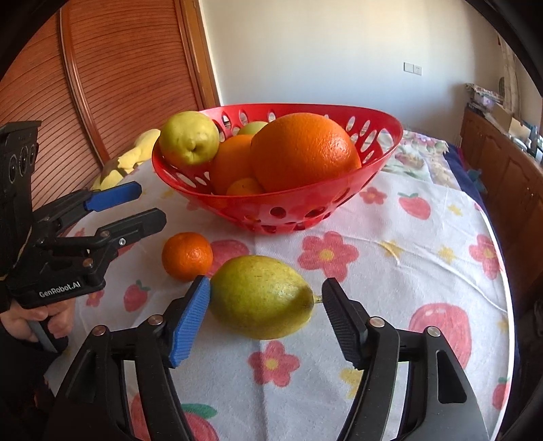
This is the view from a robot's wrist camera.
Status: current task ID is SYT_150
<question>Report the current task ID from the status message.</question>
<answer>SYT_150</answer>
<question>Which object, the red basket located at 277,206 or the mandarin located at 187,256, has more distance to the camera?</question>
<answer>The mandarin is further away.</answer>
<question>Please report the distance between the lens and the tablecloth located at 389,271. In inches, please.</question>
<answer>Roughly 6.3 inches from the viewpoint.</answer>
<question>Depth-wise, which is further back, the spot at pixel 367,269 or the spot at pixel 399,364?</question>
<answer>The spot at pixel 367,269.</answer>
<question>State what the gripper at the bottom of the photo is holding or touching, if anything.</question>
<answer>It has a round yellow-green fruit between its jaws.</answer>
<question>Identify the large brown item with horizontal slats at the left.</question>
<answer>It is a wooden louvered door or wardrobe.</answer>
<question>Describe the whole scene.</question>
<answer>A table with a patterned cloth holds fruit, some of it in a red container with holes. Black gripper jaws with blue parts reach in from the bottom edge, and another black device with a hand by it is on the left. Wooden furniture and a pale wall are in the background.</answer>
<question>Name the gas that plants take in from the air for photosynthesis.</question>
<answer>Carbon dioxide</answer>
